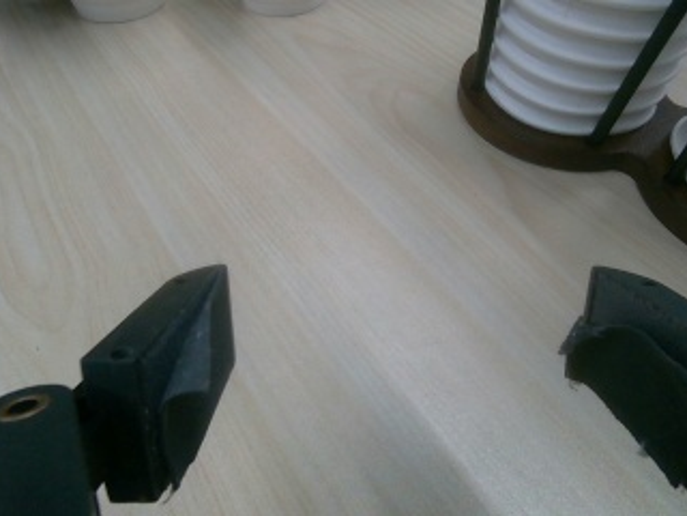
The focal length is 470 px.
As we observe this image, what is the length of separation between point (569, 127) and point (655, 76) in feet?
0.123

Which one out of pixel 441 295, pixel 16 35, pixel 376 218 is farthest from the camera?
pixel 16 35

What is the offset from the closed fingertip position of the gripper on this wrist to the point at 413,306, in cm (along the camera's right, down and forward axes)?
(1.3, 1.2, 6.4)

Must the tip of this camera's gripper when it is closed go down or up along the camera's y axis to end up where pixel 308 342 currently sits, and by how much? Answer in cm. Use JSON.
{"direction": "down", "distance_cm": 2.4}

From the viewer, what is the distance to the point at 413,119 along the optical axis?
24.6 centimetres

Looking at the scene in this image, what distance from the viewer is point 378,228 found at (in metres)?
0.200

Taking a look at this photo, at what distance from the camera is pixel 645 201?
8.08 inches

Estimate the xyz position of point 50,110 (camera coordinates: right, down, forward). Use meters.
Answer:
(-0.157, -0.079, 0.255)

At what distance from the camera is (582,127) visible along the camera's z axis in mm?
208

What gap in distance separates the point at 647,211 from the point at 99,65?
0.307 meters

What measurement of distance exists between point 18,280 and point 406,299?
0.152 m

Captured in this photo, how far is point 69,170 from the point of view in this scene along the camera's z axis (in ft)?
0.741

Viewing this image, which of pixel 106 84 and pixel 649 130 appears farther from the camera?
pixel 106 84

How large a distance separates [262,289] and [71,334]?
7.0 centimetres

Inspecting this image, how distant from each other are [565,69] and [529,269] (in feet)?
0.286

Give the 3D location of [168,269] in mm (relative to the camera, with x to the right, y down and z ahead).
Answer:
(-70, 5, 189)

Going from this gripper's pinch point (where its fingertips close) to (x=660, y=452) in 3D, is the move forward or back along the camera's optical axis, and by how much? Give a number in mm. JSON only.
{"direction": "back", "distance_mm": 40}

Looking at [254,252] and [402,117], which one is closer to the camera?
[254,252]

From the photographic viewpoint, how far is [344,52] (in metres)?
0.287

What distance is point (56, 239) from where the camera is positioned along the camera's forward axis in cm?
20.0

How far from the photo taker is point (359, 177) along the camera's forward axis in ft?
0.719

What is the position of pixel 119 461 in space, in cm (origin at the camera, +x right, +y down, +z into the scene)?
(-3.1, 2.8, 6.5)

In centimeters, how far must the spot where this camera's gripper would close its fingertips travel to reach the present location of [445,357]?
6.2

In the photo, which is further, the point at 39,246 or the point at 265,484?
the point at 39,246

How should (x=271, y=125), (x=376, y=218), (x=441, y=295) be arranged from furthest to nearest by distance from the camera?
(x=271, y=125) > (x=376, y=218) > (x=441, y=295)

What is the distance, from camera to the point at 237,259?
0.630 feet

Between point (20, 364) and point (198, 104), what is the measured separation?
0.155 m
